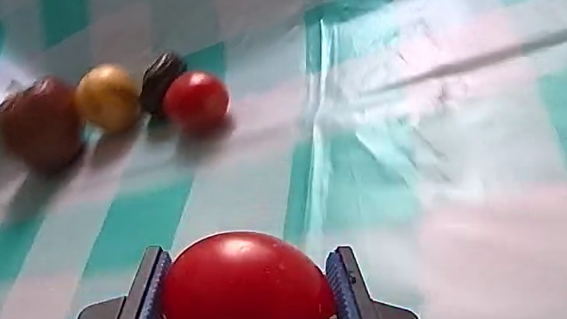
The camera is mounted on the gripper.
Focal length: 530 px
the small yellow fruit at x=109, y=95_width	4.5 cm
the brownish-red round fruit at x=37, y=122 camera depth	32.9 cm
nearer the camera, the small yellow fruit at x=109, y=95 or the red tomato at x=247, y=305	The red tomato
